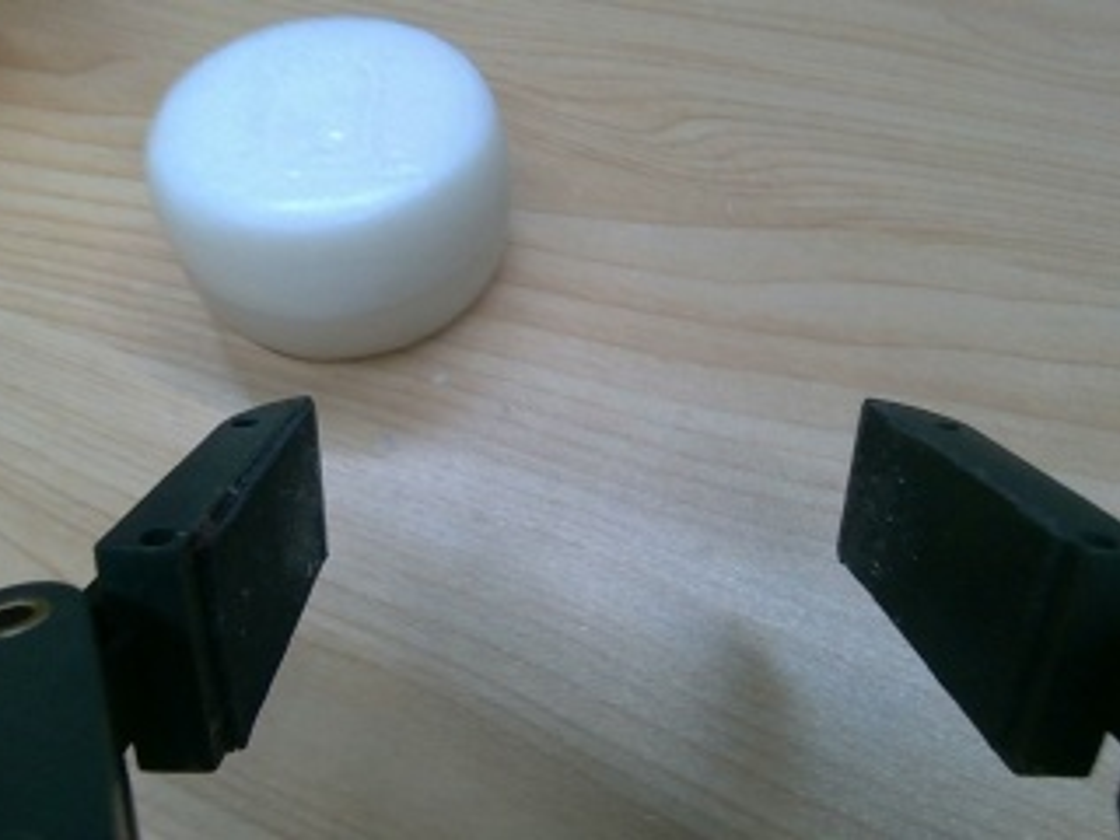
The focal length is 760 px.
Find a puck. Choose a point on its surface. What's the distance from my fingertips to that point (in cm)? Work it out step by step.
Where the fingertips would meet: at (580, 464), depth ≈ 11.2 cm
Puck: at (327, 180), depth ≈ 12.3 cm
Forward = object depth - fingertip depth = 12.3 - 11.2 = 1.1 cm
Right of the fingertips ≈ -4.0 cm
Down from the fingertips ≈ -4.5 cm
Total distance = sqrt(forward^2 + right^2 + down^2) = sqrt(1.1^2 + (-4.0)^2 + (-4.5)^2) = 6.1 cm
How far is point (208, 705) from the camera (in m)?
0.064
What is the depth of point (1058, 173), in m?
0.178
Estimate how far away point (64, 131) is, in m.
0.189
